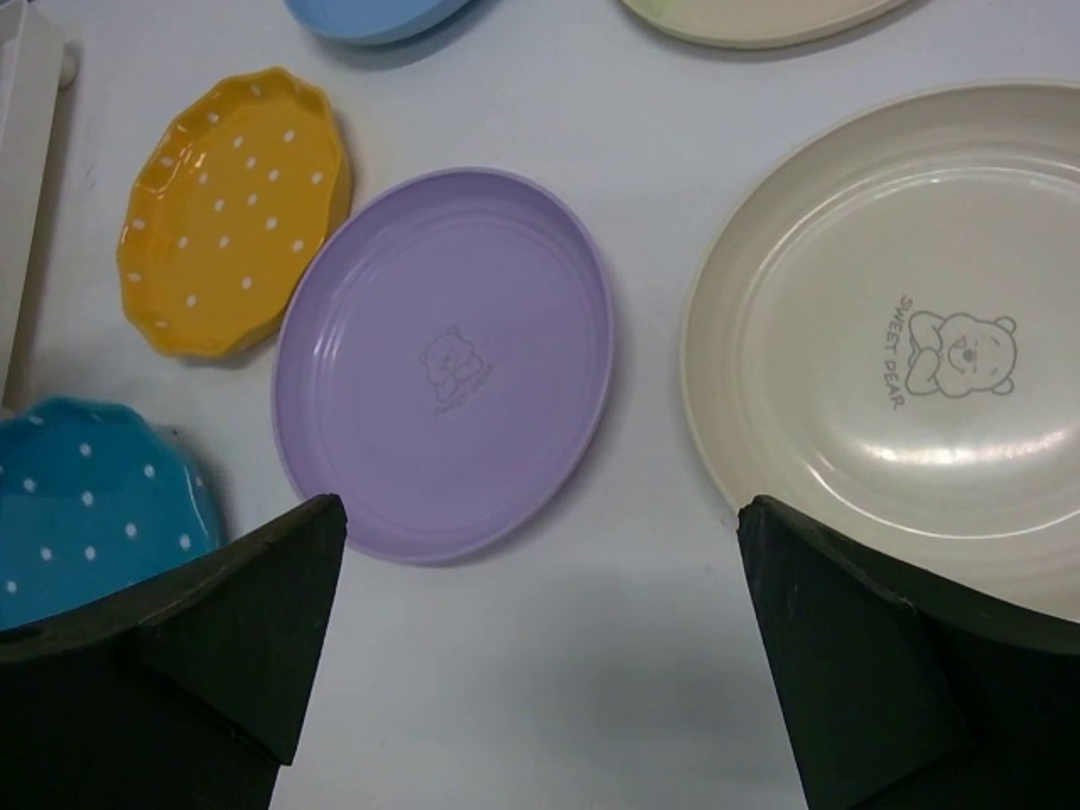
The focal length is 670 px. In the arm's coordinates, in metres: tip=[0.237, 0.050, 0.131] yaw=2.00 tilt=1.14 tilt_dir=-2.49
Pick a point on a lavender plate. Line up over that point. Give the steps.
Lavender plate: pixel (448, 350)
Spot straight below the gripper: (695, 538)
Gap right in the picture: about -0.121 m
Gap up in the picture: about 0.098 m
Picture right, in the arm's axes = (cos(yaw), sin(yaw)) = (cos(2.00), sin(2.00)) = (-0.416, 0.909)
Picture up, in the arm's axes = (-sin(yaw), cos(yaw)) = (-0.909, -0.416)
Move = gap right * picture right + gap up * picture up = -0.121 * (-0.416, 0.909) + 0.098 * (-0.909, -0.416) = (-0.039, -0.151) m
New position = tip + move = (0.237, 0.050) + (-0.039, -0.151) = (0.198, -0.101) m
Length of the move = sqrt((-0.039)^2 + (-0.151)^2) = 0.156 m
Lined up to begin with (within 0.02 m)? 0.156 >= 0.02, so no
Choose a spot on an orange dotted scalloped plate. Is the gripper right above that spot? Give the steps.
Orange dotted scalloped plate: pixel (242, 189)
Spot straight below the gripper: (695, 538)
Gap right in the picture: about -0.283 m
Gap up in the picture: about 0.232 m
Picture right, in the arm's axes = (cos(yaw), sin(yaw)) = (cos(2.00), sin(2.00)) = (-0.416, 0.909)
Picture up, in the arm's axes = (-sin(yaw), cos(yaw)) = (-0.909, -0.416)
Move = gap right * picture right + gap up * picture up = -0.283 * (-0.416, 0.909) + 0.232 * (-0.909, -0.416) = (-0.093, -0.354) m
New position = tip + move = (0.237, 0.050) + (-0.093, -0.354) = (0.144, -0.304) m
Length of the move = sqrt((-0.093)^2 + (-0.354)^2) = 0.366 m
Lined up (within 0.02 m)? 0.366 >= 0.02, so no
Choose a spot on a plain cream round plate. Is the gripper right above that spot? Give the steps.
Plain cream round plate: pixel (883, 336)
Spot straight below the gripper: (695, 538)
Gap right in the picture: about 0.080 m
Gap up in the picture: about 0.076 m
Picture right, in the arm's axes = (cos(yaw), sin(yaw)) = (cos(2.00), sin(2.00)) = (-0.416, 0.909)
Picture up, in the arm's axes = (-sin(yaw), cos(yaw)) = (-0.909, -0.416)
Move = gap right * picture right + gap up * picture up = 0.080 * (-0.416, 0.909) + 0.076 * (-0.909, -0.416) = (-0.102, 0.041) m
New position = tip + move = (0.237, 0.050) + (-0.102, 0.041) = (0.135, 0.091) m
Length of the move = sqrt((-0.102)^2 + 0.041^2) = 0.110 m
Lined up (within 0.02 m)? 0.110 >= 0.02, so no
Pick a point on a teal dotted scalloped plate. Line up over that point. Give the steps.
Teal dotted scalloped plate: pixel (107, 507)
Spot straight below the gripper: (695, 538)
Gap right in the picture: about -0.349 m
Gap up in the picture: about 0.026 m
Picture right, in the arm's axes = (cos(yaw), sin(yaw)) = (cos(2.00), sin(2.00)) = (-0.416, 0.909)
Picture up, in the arm's axes = (-sin(yaw), cos(yaw)) = (-0.909, -0.416)
Move = gap right * picture right + gap up * picture up = -0.349 * (-0.416, 0.909) + 0.026 * (-0.909, -0.416) = (0.122, -0.328) m
New position = tip + move = (0.237, 0.050) + (0.122, -0.328) = (0.359, -0.278) m
Length of the move = sqrt(0.122^2 + (-0.328)^2) = 0.350 m
Lined up to begin with (within 0.02 m)? 0.350 >= 0.02, so no
